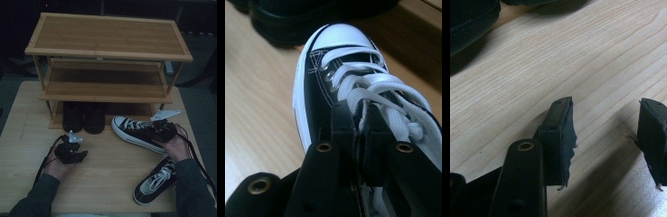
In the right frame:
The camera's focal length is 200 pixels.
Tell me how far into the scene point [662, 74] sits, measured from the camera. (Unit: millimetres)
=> 118 mm
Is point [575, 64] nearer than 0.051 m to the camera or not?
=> no
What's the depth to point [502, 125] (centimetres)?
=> 11.5 cm
